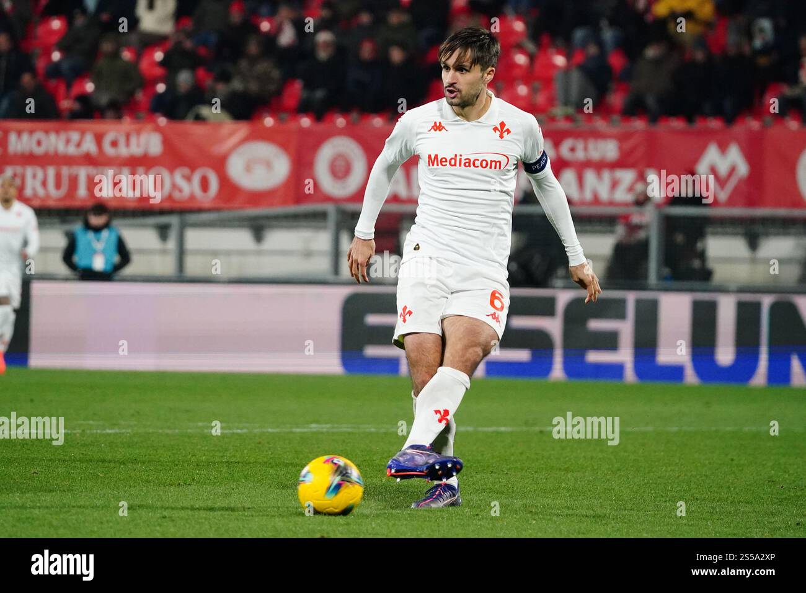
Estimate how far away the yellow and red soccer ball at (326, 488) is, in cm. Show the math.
Edge pixels: (297, 485), (364, 485)
True size ~ 30.0 cm
Apparent size = 364 - 297 = 67 px
Focal length ~ 1280 px
Depth = focal length * true size / apparent size = 1280 * 30.0 / 67 = 573.1 cm
